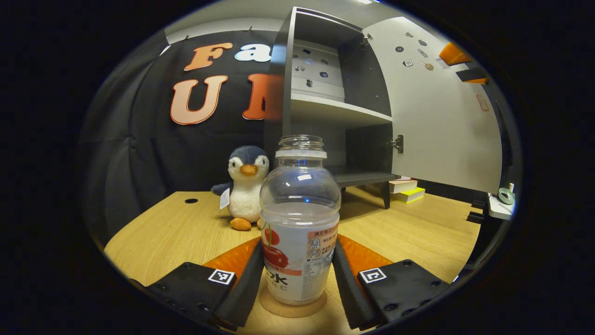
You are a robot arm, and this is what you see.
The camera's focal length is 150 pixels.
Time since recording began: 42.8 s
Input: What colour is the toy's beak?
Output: orange
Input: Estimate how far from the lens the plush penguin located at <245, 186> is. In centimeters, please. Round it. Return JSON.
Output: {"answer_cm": 33}
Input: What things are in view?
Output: bottle, soft toy, cabinet, table, wall letters, gripper
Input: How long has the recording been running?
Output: 42.8 s
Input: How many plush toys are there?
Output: There is one plush toy.
